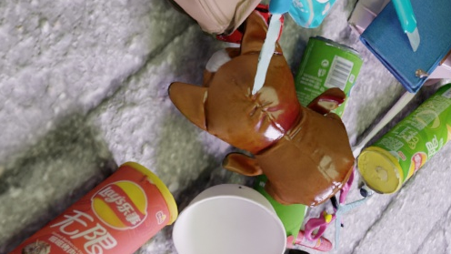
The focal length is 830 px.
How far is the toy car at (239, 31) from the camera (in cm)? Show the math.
Opposite edges: (218, 40), (267, 5)
Actual size parallel to the image plane ≈ 6.1 cm
Apparent size = √((267 - 218)² + (40 - 5)²) = 60 px
Distance from the camera = focal length · actual size / apparent size = 830 · 6.1 / 60 = 84.4 cm
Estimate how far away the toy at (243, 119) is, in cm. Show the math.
Opposite edges: (221, 51), (341, 187)
Actual size parallel to the image plane ≈ 18.2 cm
Apparent size = √((341 - 221)² + (187 - 51)²) = 181 px
Distance from the camera = focal length · actual size / apparent size = 830 · 18.2 / 181 = 83.5 cm
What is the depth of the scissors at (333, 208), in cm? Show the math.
Opposite edges: (364, 187), (307, 247)
Actual size parallel to the image plane ≈ 10.8 cm
Apparent size = √((364 - 307)² + (247 - 187)²) = 83 px
Distance from the camera = focal length · actual size / apparent size = 830 · 10.8 / 83 = 108.0 cm
